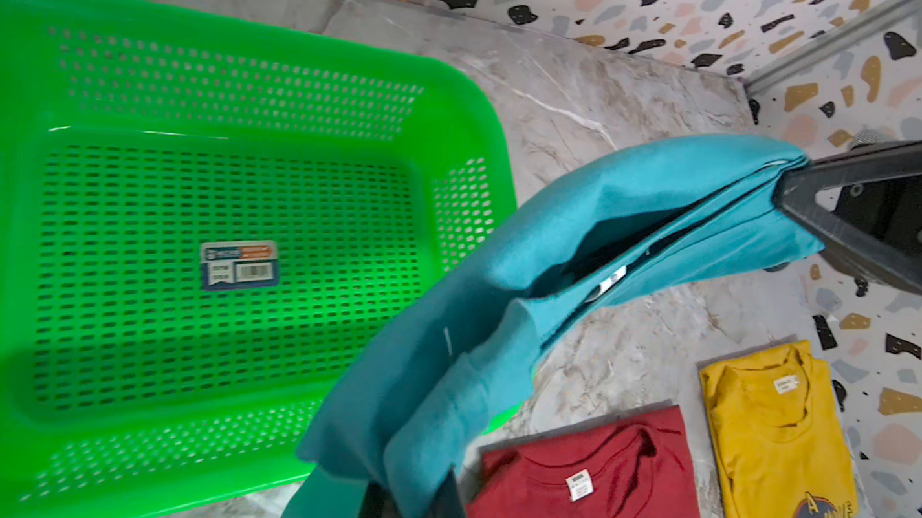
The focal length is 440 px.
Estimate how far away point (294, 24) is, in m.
0.409
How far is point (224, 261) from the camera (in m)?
0.329
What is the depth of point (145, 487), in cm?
21.0
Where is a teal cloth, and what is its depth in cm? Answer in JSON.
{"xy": [665, 210], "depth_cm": 15.1}
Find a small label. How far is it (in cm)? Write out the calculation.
Location: (238, 264)
Opposite edges: (238, 241), (241, 288)
Apparent size = sqrt((241 - 238)**2 + (288 - 241)**2) = 47 px
Real size ~ 3.4 cm
Depth = focal length * real size / apparent size = 440 * 3.4 / 47 = 31.8 cm
